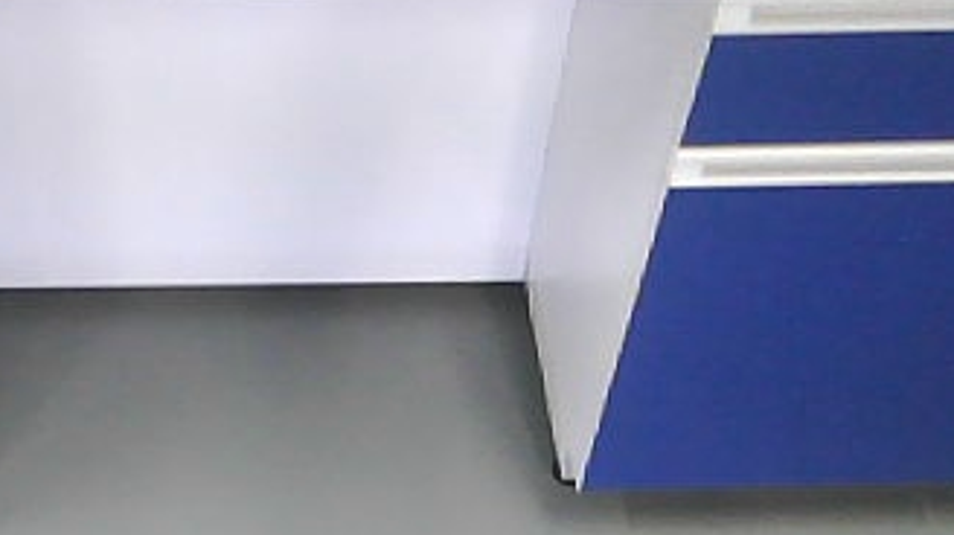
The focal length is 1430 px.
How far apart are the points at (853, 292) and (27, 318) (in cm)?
93.9
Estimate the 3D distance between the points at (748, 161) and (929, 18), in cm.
15.8
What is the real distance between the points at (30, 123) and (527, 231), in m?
0.56
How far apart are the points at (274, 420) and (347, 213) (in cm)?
24.7
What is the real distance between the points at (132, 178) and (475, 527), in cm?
52.8
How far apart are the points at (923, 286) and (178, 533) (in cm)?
76.7
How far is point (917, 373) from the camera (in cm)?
130.9
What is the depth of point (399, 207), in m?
1.60
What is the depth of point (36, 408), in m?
1.64
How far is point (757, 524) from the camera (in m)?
1.52
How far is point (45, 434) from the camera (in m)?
1.61
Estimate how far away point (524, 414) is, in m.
1.62
